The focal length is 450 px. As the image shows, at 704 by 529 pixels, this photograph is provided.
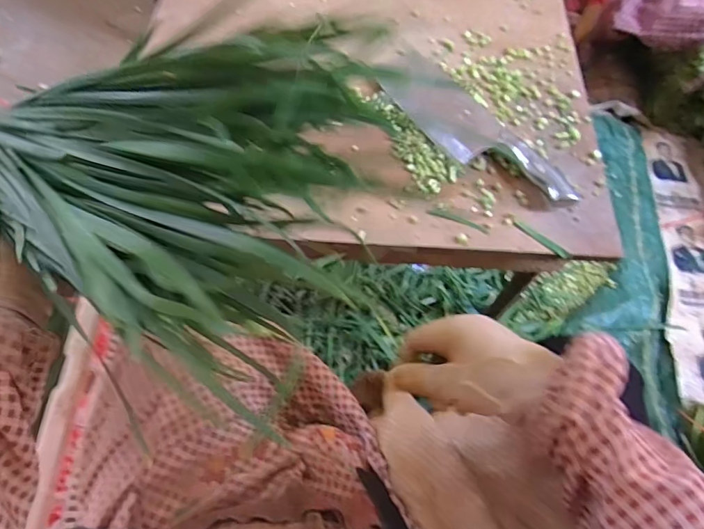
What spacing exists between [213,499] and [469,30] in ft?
2.059

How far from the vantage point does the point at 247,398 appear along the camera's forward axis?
16.79 inches

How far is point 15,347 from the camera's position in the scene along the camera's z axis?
0.898ft

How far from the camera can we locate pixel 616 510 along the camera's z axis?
0.827ft

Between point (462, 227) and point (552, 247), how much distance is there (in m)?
0.098

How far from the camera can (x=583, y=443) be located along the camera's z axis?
0.865 feet

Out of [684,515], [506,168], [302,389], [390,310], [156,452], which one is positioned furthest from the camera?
[390,310]

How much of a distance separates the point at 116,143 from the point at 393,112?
13.55 inches

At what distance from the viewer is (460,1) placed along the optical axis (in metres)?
0.653

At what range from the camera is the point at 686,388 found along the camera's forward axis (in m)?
0.807

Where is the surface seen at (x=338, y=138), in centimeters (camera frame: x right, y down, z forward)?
(-1.6, -15.3, 54.8)

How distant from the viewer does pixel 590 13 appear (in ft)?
3.168

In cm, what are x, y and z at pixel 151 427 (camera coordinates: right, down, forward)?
(-16.9, 13.7, 38.2)

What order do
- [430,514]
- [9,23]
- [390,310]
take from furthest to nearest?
[9,23]
[390,310]
[430,514]

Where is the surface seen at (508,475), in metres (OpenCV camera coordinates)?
(0.125, 0.169, 0.363)

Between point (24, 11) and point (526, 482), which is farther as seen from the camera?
point (24, 11)

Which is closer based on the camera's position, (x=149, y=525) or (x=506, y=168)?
(x=149, y=525)

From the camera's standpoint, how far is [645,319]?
836mm

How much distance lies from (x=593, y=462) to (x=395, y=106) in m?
0.423

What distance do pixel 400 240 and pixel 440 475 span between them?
235 millimetres

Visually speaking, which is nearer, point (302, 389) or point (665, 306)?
point (302, 389)

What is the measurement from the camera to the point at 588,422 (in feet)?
0.861

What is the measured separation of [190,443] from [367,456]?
154mm
